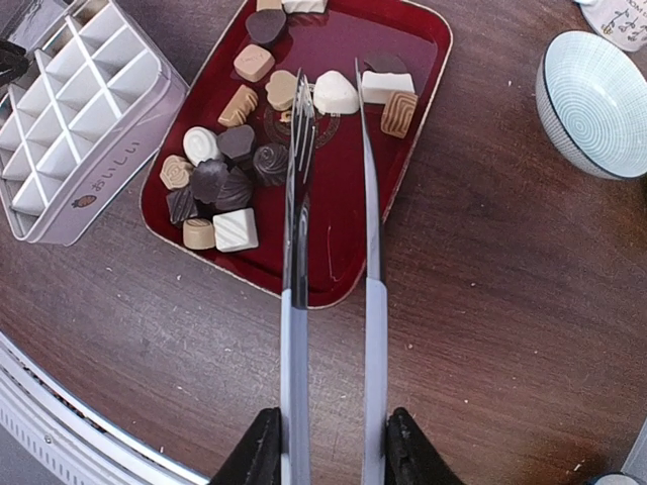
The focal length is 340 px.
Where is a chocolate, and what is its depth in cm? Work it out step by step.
Position in the image: (270, 157)
Edge pixels: (271, 143), (271, 185)
Span in the image = 185 − 143 = 42 px
Actual span ≈ 2.8 cm
Depth = focal length × actual span / span in the image = 340 × 2.8 / 42 = 22.7 cm
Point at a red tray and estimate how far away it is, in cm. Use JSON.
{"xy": [325, 42], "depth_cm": 23.9}
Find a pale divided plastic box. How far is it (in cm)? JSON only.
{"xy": [99, 96], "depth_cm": 20.0}
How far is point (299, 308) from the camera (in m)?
0.096
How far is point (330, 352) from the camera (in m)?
0.225
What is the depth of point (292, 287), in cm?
10.0
